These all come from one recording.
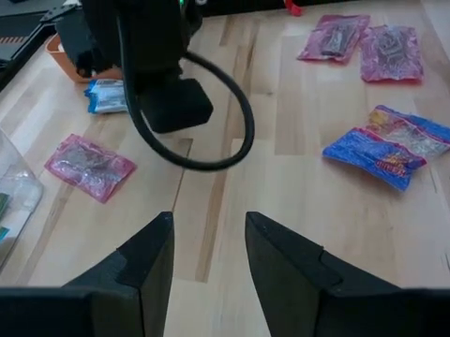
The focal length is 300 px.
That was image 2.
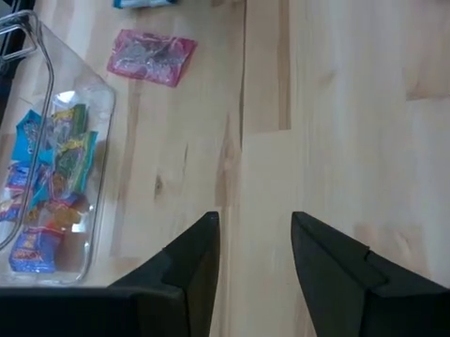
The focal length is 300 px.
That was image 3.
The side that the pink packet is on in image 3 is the left.
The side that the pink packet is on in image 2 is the left.
